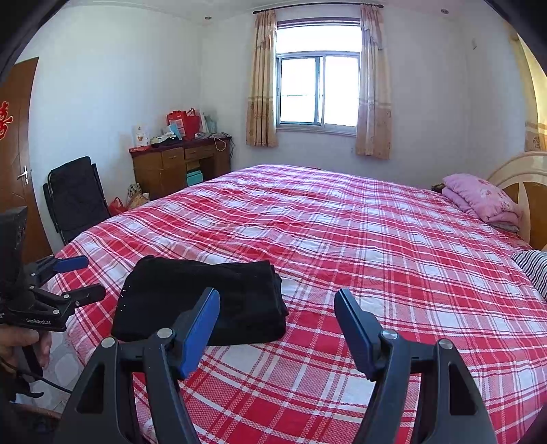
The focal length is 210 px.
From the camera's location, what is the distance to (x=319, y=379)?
215 millimetres

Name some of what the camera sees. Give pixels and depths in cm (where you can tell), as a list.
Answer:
- wooden dresser (181, 167): 188.8 cm
- black chair (75, 195)
- window (318, 91)

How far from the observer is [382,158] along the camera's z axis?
1888 millimetres

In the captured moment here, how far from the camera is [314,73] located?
1855 mm

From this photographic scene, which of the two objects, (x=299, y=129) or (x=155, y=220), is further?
(x=299, y=129)

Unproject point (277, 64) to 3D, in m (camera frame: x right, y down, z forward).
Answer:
(0.033, -2.049, 1.908)

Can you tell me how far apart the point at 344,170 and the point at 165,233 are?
2044mm

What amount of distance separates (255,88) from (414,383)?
2.671 meters

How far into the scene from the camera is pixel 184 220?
2.018 feet

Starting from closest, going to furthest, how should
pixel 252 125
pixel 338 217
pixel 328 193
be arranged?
pixel 338 217 < pixel 328 193 < pixel 252 125

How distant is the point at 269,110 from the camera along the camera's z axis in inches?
82.72

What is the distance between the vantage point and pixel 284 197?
0.825m

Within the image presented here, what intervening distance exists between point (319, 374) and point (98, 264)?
50.5 centimetres

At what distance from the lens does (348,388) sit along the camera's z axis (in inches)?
7.81

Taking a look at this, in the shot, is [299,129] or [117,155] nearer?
[117,155]

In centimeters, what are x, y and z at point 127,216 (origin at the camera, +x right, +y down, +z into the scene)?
(-51.1, -6.5, 59.8)

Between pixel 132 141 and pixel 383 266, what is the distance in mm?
2492

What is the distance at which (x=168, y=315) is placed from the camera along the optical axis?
0.273 metres
